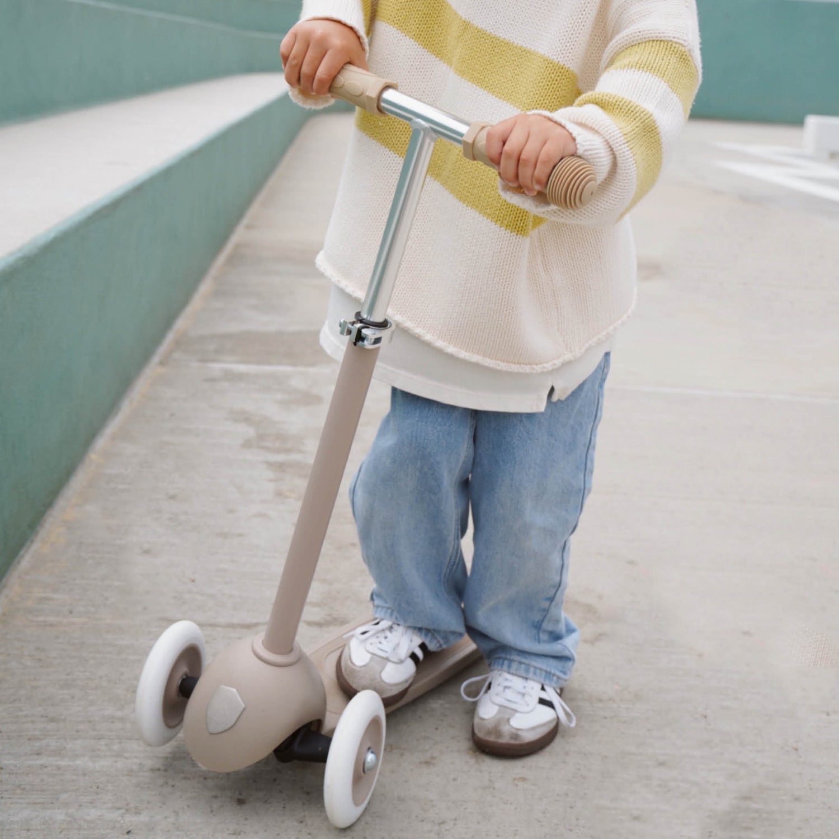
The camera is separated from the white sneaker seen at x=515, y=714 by 146.9 centimeters.
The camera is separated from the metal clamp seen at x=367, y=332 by 125.5 centimeters.
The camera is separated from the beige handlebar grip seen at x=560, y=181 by 111.9 centimeters.
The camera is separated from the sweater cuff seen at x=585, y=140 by 114.6 centimeters.
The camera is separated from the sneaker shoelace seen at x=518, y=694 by 149.2 centimeters.
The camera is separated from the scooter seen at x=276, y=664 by 133.8 centimeters.
